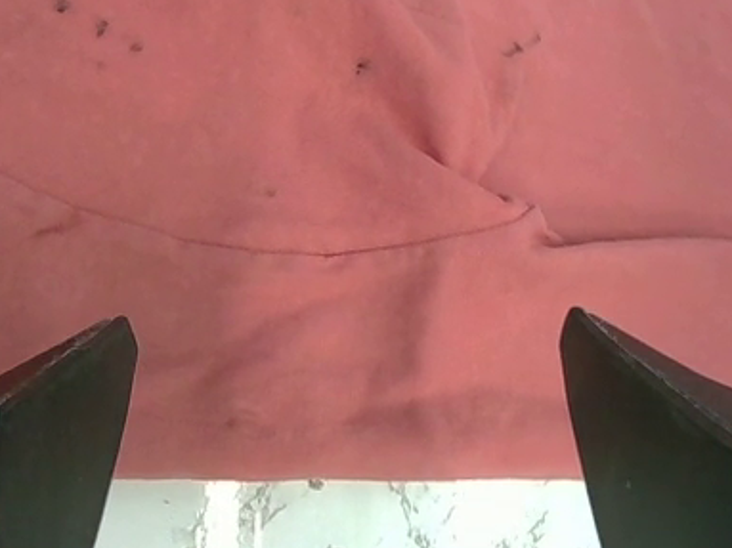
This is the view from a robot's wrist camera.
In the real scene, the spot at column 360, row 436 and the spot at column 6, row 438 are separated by 172 millimetres, point to point.
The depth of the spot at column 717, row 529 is 88 millimetres.
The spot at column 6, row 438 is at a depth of 94 millimetres.
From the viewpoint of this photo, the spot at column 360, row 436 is 257 millimetres away.
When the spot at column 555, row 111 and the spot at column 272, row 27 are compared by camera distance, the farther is the spot at column 555, row 111.
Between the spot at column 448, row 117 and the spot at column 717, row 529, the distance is 210 millimetres.
